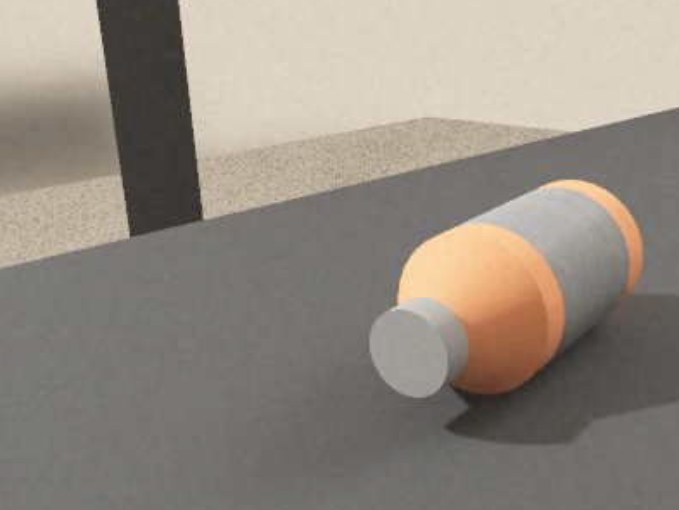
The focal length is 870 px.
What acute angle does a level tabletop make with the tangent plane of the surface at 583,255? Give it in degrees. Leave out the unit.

59

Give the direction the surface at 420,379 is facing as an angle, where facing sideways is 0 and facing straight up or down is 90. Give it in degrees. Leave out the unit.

0

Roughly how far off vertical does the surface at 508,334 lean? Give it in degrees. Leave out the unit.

3

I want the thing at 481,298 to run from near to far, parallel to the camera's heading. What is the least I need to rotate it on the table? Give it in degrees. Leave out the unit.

39

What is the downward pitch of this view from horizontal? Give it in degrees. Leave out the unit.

17

